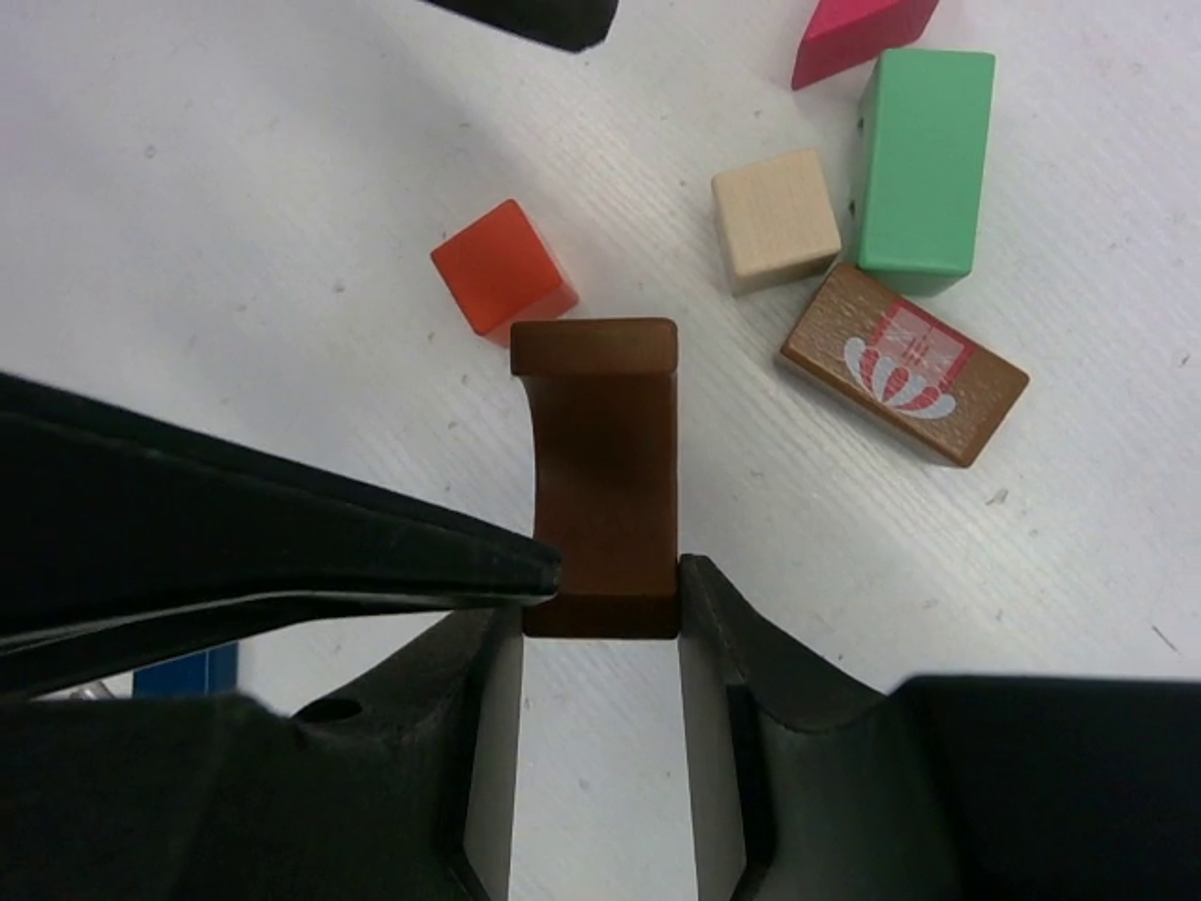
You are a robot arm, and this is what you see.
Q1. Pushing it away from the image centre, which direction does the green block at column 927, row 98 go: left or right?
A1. right

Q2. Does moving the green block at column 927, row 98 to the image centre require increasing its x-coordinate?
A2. no

